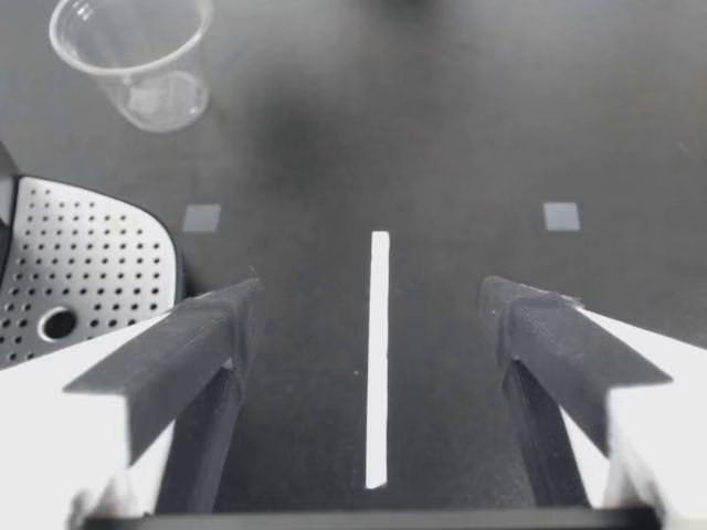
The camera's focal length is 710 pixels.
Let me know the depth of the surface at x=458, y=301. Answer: About 39.0 centimetres.
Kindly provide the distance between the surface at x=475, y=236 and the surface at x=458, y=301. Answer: About 4.4 centimetres.
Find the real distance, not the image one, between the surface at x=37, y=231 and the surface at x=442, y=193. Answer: About 23.3 centimetres.
